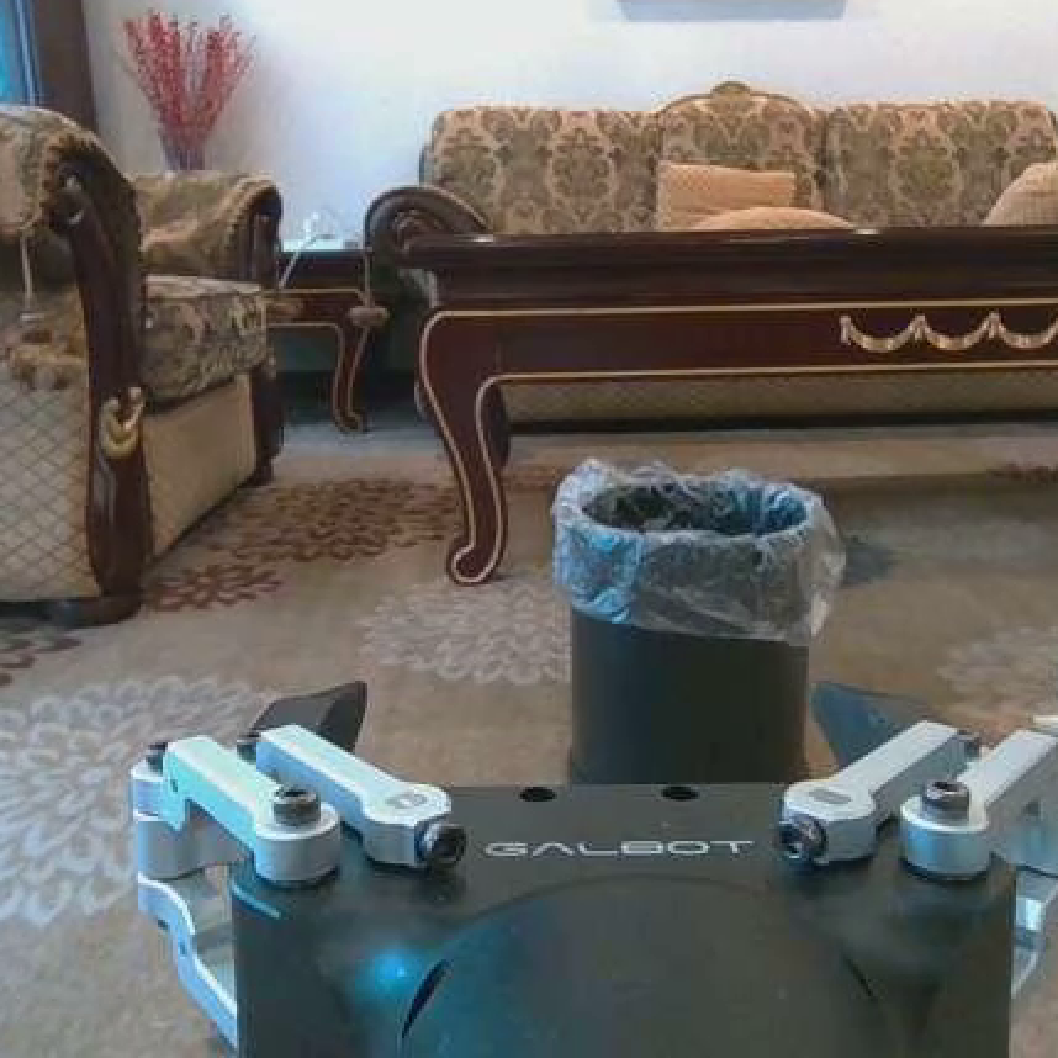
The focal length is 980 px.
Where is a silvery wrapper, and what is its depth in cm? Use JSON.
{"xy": [733, 553], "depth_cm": 76.7}
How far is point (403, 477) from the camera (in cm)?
220.3
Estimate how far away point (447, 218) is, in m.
2.517
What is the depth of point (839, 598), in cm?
138.8
